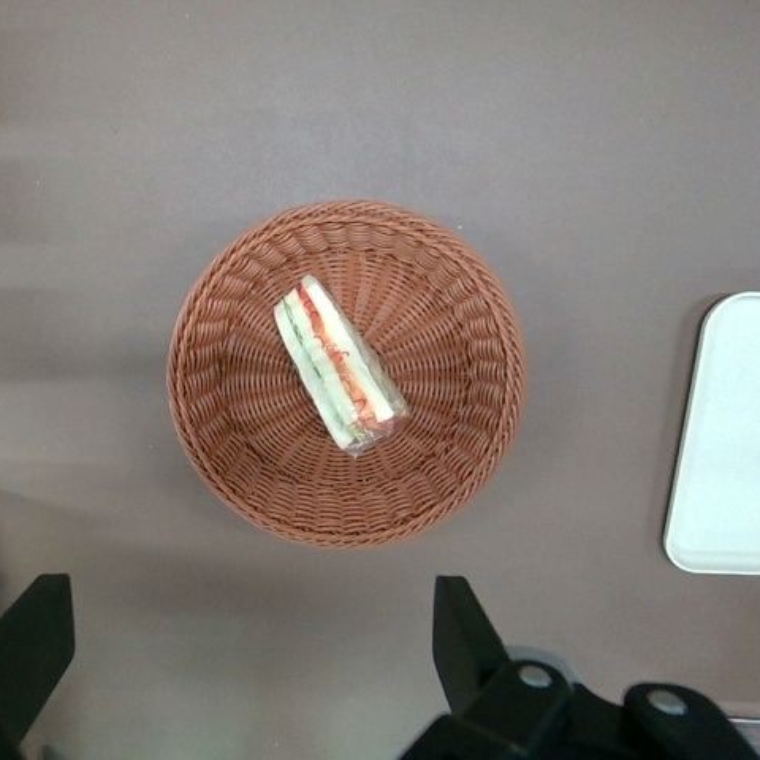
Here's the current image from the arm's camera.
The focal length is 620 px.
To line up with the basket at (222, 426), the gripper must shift left.
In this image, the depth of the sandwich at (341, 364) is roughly 45.8 cm.
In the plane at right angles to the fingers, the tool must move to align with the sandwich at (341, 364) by 4.2 cm to the right and 2.0 cm up.
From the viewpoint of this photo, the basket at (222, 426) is 55.4 cm away.
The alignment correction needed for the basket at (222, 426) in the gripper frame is 5.9 cm to the left and 4.7 cm down.
